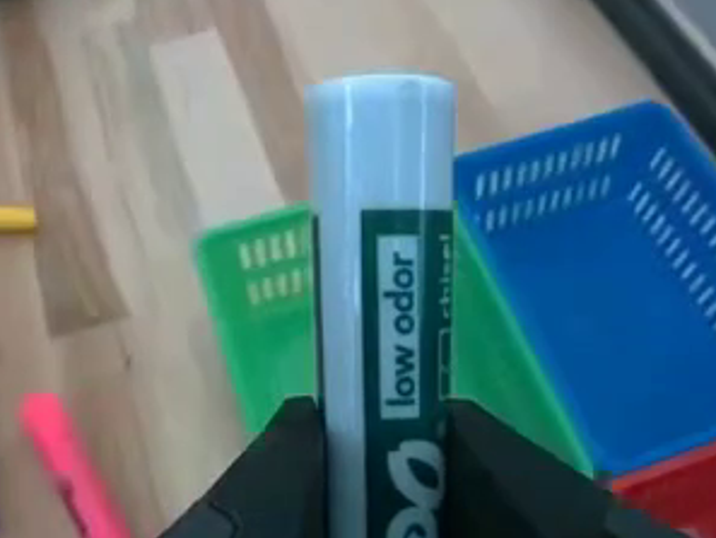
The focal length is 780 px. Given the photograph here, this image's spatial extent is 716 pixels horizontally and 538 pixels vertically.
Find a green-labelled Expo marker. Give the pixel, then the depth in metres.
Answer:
(382, 288), 0.091 metres

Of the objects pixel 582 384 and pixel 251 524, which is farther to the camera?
pixel 582 384

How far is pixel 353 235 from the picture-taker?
0.09 meters

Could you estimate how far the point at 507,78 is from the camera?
0.46m

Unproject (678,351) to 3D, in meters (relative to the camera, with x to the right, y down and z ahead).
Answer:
(0.146, 0.038, 0.368)

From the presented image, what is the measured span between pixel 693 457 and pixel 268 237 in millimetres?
188

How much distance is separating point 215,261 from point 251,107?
0.476 feet

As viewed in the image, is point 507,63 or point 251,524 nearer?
point 251,524

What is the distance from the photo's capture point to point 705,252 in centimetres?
36.7

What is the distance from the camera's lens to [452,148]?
3.73 inches

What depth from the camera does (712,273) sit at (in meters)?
0.36

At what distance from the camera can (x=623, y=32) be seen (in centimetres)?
48.0

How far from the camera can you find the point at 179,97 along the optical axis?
0.45m

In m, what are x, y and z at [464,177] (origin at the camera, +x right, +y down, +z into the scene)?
(0.048, -0.042, 0.363)

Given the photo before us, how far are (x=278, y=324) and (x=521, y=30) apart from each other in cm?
24.6

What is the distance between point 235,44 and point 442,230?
417 millimetres

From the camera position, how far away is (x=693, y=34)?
1.532ft

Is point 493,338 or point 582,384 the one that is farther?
point 582,384
